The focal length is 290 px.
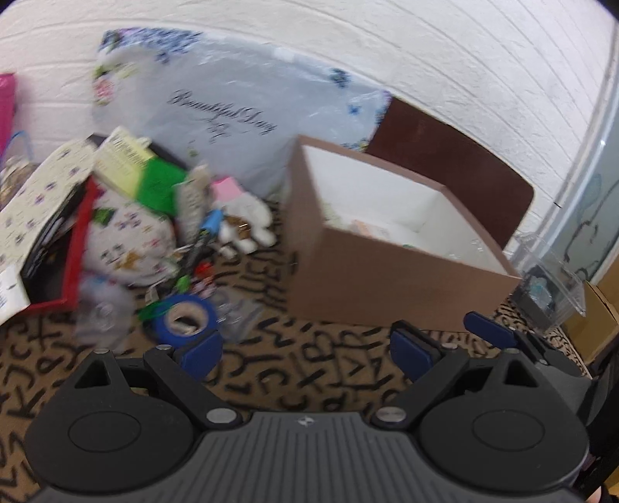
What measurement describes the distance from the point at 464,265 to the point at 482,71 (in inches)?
17.33

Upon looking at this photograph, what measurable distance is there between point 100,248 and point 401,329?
244 millimetres

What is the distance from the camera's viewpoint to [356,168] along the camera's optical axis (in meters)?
0.46

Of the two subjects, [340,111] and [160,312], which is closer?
[160,312]

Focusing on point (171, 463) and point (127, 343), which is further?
point (127, 343)

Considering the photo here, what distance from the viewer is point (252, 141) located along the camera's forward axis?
1.361 feet

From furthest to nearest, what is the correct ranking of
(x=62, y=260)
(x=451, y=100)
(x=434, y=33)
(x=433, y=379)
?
(x=451, y=100), (x=434, y=33), (x=62, y=260), (x=433, y=379)

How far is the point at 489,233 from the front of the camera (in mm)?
593

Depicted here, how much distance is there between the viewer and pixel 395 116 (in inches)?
16.33

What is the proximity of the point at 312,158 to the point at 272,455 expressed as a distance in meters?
0.44

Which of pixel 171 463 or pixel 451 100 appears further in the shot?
pixel 451 100

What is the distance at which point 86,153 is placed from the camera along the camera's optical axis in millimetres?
208

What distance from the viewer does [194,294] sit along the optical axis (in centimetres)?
26.8

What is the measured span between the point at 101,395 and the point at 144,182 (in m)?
0.28

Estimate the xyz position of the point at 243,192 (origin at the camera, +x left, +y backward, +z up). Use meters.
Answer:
(0.103, -0.467, 0.118)

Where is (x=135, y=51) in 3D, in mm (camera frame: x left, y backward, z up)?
(253, -284, 314)

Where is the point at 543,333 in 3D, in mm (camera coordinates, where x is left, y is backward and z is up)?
(-507, -442, -152)

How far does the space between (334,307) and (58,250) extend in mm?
280

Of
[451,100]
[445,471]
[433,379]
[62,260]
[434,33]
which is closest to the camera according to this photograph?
[445,471]

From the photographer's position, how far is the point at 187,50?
0.30m

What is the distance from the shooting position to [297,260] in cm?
28.7

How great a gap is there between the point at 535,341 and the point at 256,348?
246mm

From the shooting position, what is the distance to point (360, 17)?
327 mm
